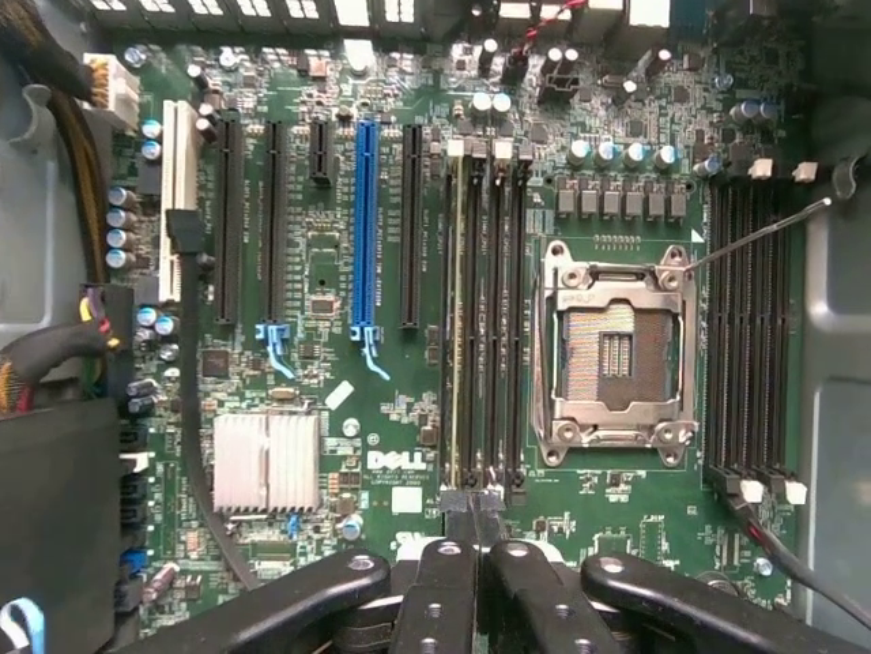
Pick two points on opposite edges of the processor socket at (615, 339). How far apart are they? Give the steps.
Real size ~ 8.4 cm
Edges: (615, 265), (615, 447)
Size in pixels = 447 - 265 = 182 px
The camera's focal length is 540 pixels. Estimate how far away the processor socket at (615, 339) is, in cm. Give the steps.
Depth = focal length * real size / size in pixels = 540 * 8.4 / 182 = 24.9 cm
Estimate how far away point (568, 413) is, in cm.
24.4
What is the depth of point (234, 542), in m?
0.24
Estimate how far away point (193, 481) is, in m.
0.24
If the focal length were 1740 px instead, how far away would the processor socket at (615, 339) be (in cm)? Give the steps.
Depth = focal length * real size / size in pixels = 1740 * 8.4 / 182 = 80.3 cm
